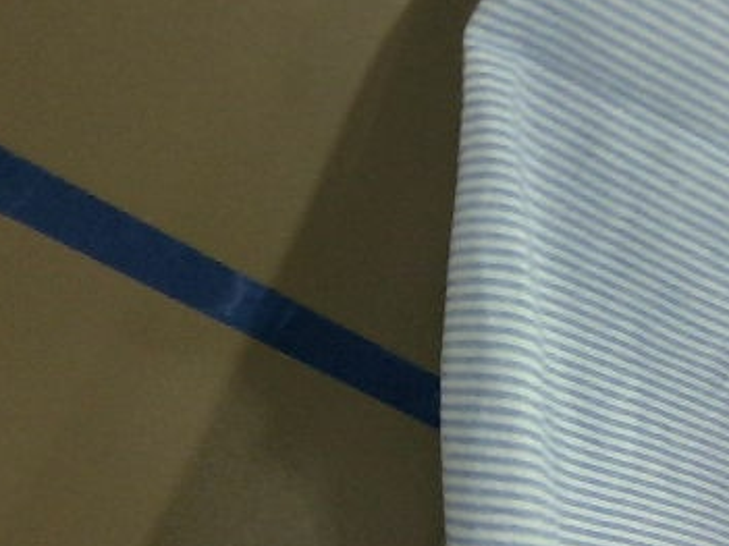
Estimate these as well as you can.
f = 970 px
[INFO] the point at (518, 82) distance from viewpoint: 178 millimetres.
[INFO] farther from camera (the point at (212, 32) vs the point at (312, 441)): The point at (312, 441).
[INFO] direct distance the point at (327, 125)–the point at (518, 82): 37 millimetres.
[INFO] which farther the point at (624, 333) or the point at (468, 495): The point at (624, 333).
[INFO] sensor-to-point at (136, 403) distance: 185 millimetres.
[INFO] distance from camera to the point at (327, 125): 180 millimetres.
